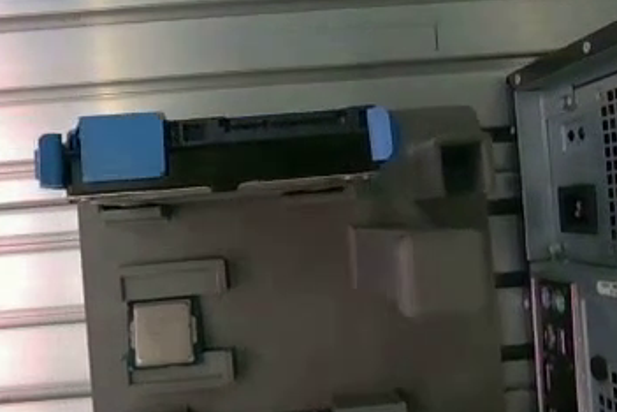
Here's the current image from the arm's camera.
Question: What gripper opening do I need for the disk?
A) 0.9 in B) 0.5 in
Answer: A) 0.9 in

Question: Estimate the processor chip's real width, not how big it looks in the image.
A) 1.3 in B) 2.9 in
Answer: A) 1.3 in

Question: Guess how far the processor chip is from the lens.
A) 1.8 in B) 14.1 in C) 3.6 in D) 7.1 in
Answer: B) 14.1 in

